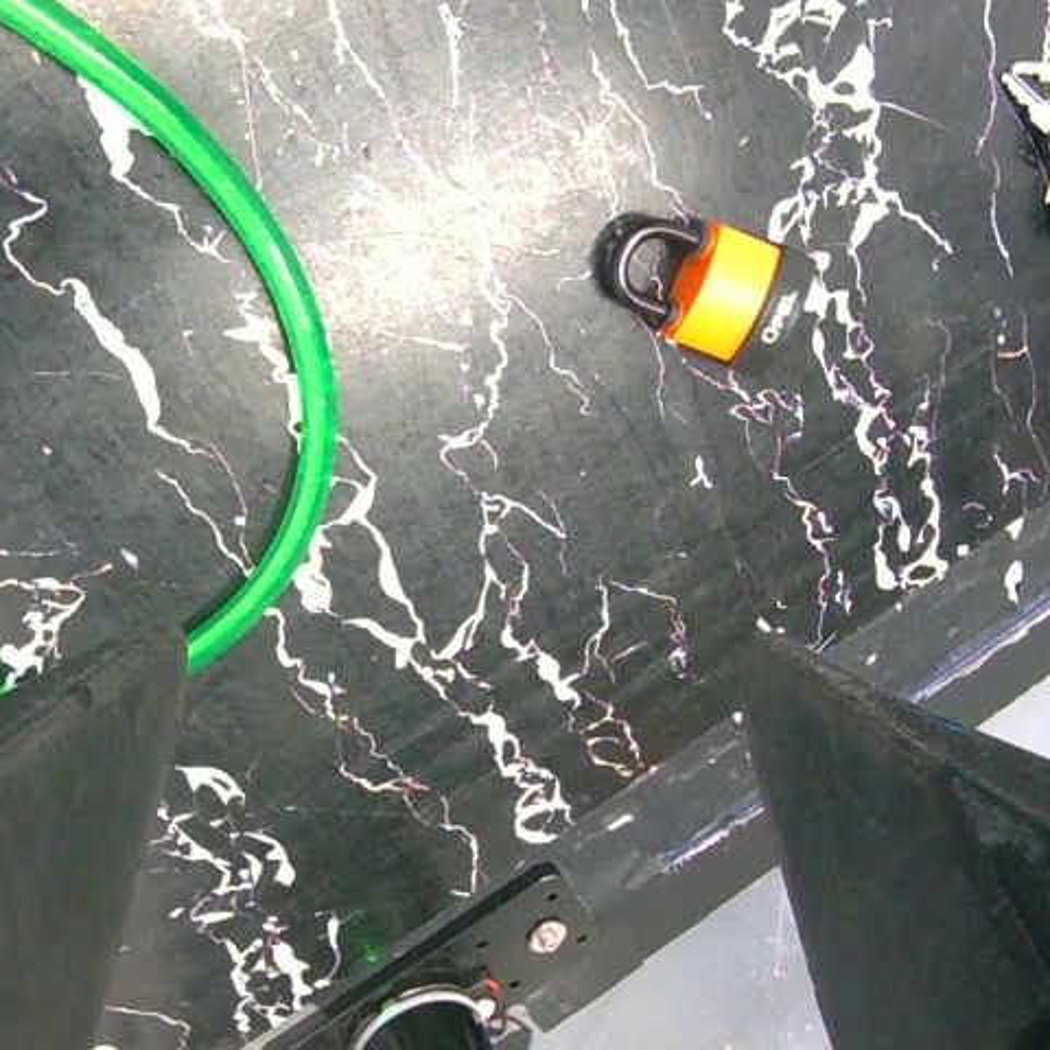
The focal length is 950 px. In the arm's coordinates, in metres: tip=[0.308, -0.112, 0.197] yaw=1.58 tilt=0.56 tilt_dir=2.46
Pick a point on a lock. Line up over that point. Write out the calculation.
Lock: at (725, 316)
Spot straight below the gripper: (253, 360)
Error right in the picture ~ 0.157 m
Error up in the picture ~ 0.007 m
Picture right, in the arm's axes = (cos(yaw), sin(yaw)) = (cos(1.58), sin(1.58)) = (-0.009, 1.000)
Picture up, in the arm's axes = (-sin(yaw), cos(yaw)) = (-1.000, -0.009)
Move = error right * picture right + error up * picture up = 0.157 * (-0.009, 1.000) + 0.007 * (-1.000, -0.009) = (-0.008, 0.157) m
Goal = tip + move = (0.308, -0.112) + (-0.008, 0.157) = (0.300, 0.045) m
Distance to move = sqrt((-0.008)**2 + 0.157**2) = 0.157 m
Lined up already (within 0.02 m)? 0.157 >= 0.02, so no
